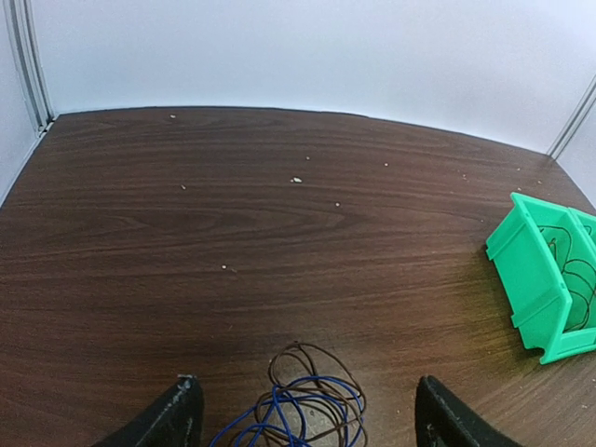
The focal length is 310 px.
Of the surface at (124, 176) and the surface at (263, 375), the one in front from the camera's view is the surface at (263, 375).
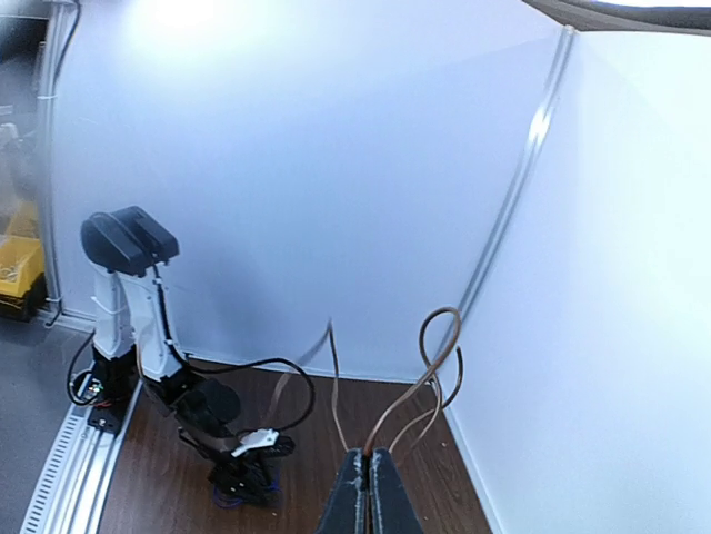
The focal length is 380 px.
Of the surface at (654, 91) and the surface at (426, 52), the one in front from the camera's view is the surface at (654, 91).
